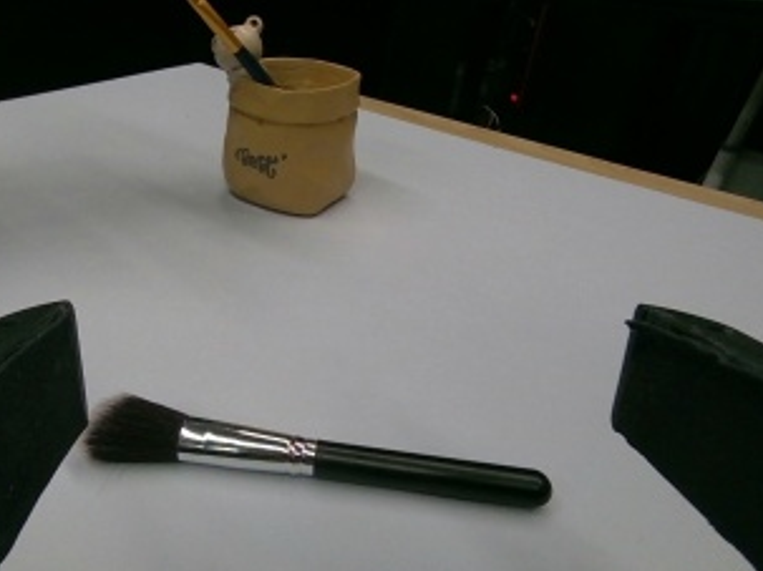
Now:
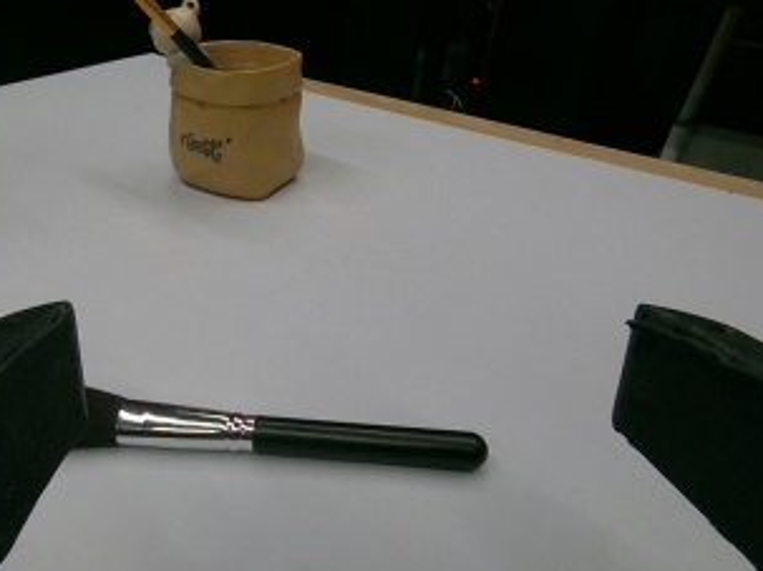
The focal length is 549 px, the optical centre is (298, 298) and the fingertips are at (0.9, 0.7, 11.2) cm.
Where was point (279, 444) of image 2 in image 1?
[339, 471]
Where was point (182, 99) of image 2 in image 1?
[240, 114]
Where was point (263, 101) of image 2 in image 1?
[321, 120]
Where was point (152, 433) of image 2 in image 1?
[213, 453]
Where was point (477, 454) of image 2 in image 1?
[541, 492]
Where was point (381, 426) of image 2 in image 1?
[443, 458]
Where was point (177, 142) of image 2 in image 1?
[232, 155]
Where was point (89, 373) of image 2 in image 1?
[147, 386]
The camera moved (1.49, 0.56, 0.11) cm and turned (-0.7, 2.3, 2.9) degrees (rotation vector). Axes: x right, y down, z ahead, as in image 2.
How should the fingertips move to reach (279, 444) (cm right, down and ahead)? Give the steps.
In image 1: (339, 471)
Lens distortion: small
Without the rotation = (339, 471) rotated by (0.7, -2.3, -2.9) degrees = (325, 462)
Shift in x = 325 - 279 = 46 px
Pixels from centre = 325 - 298 = 27 px
Depth = (focal length * move right - pixels from centre * move ahead) / shift = (549 * 1.49 - 27 * 0.11) / 46 = (818.01 - 2.97) / 46 = 815.04 / 46 = 17.7 cm
Right of the camera = (x - centre x) * depth / focal length = (279 - 298) * 17.7 / 549 = -0.6 cm
Down from the camera = (y - centre y) * depth / focal length = (444 - 298) * 17.7 / 549 = 4.7 cm
From the fingertips = (right, down, depth) - fingertips = (-0.6, 4.7, 17.7) - (0.9, 0.7, 11.2) = (-1.5, 4.0, 6.5) cm
Between the fingers? no
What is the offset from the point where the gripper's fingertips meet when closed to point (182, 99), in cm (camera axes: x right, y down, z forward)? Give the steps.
In image 1: (240, 114)
Lens distortion: small
Without the rotation = (240, 114) rotated by (0.7, -2.3, -2.9) degrees = (208, 109)
Shift in x = 208 - 182 = 26 px
Pixels from centre = 208 - 298 = -90 px
Depth = (focal length * move right - pixels from centre * move ahead) / shift = (549 * 1.49 - (-90) * 0.11) / 26 = (818.01 - (-9.9)) / 26 = 827.91 / 26 = 31.8 cm
Right of the camera = (x - centre x) * depth / focal length = (182 - 298) * 31.8 / 549 = -6.7 cm
Down from the camera = (y - centre y) * depth / focal length = (99 - 298) * 31.8 / 549 = -11.5 cm
From the fingertips = (right, down, depth) - fingertips = (-6.7, -11.5, 31.8) - (0.9, 0.7, 11.2) = (-7.6, -12.2, 20.6) cm
Between the fingers? no
